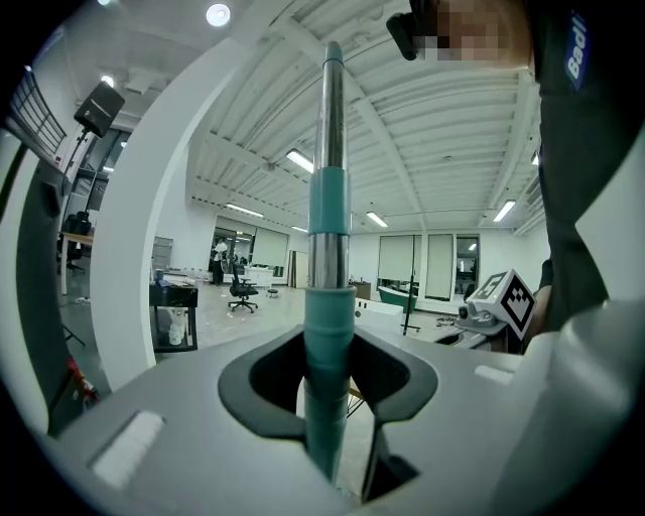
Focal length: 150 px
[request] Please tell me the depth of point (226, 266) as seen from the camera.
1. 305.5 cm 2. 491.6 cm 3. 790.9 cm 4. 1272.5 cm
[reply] 2. 491.6 cm
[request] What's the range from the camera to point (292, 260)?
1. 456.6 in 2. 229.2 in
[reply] 2. 229.2 in
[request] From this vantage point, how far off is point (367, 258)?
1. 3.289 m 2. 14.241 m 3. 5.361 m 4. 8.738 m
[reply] 3. 5.361 m
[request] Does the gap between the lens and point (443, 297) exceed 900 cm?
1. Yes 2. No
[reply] 2. No
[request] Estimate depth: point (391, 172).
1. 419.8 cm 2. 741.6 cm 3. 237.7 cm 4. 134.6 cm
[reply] 3. 237.7 cm
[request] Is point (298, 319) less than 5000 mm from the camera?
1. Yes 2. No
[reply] 1. Yes
